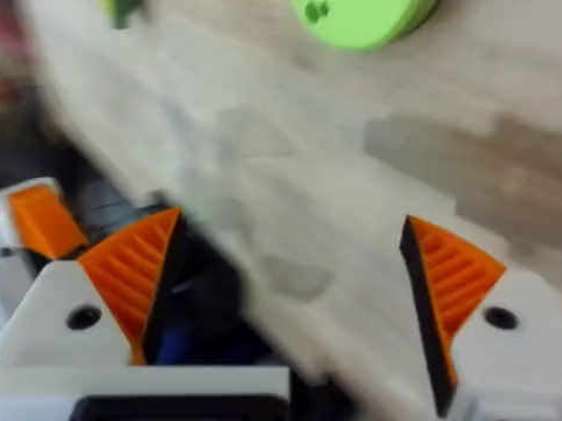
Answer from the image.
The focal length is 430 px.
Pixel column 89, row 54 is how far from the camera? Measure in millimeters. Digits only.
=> 578
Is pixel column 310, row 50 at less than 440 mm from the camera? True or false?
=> True
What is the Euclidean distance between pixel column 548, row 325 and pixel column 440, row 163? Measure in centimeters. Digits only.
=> 13.9
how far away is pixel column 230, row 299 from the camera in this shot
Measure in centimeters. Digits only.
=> 47.2
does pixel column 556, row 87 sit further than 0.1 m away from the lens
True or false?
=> True
